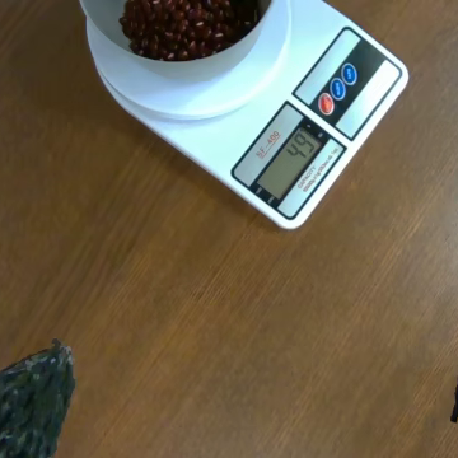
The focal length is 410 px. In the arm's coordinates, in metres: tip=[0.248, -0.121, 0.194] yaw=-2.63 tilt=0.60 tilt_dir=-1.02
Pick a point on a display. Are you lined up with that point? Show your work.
Display: at (303, 145)
Spot straight below the gripper: (277, 317)
Gap right in the image: about 0.018 m
Gap up in the image: about 0.123 m
Image right, in the arm's axes = (cos(yaw), sin(yaw)) = (cos(-2.63), sin(-2.63)) = (-0.872, -0.490)
Image up, in the arm's axes = (-sin(yaw), cos(yaw)) = (0.490, -0.872)
Move = gap right * image right + gap up * image up = 0.018 * (-0.872, -0.490) + 0.123 * (0.490, -0.872) = (0.045, -0.116) m
Target = tip + move = (0.248, -0.121) + (0.045, -0.116) = (0.293, -0.237) m
Distance to move = sqrt(0.045^2 + (-0.116)^2) = 0.124 m
Lined up (within 0.02 m)? 0.124 >= 0.02, so no
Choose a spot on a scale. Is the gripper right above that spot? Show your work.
Scale: at (272, 121)
Spot straight below the gripper: (277, 317)
Gap right in the image: about -0.004 m
Gap up in the image: about 0.139 m
Image right, in the arm's axes = (cos(yaw), sin(yaw)) = (cos(-2.63), sin(-2.63)) = (-0.872, -0.490)
Image up, in the arm's axes = (-sin(yaw), cos(yaw)) = (0.490, -0.872)
Move = gap right * image right + gap up * image up = -0.004 * (-0.872, -0.490) + 0.139 * (0.490, -0.872) = (0.072, -0.119) m
Target = tip + move = (0.248, -0.121) + (0.072, -0.119) = (0.320, -0.240) m
Distance to move = sqrt(0.072^2 + (-0.119)^2) = 0.139 m
Lined up (within 0.02 m)? 0.139 >= 0.02, so no
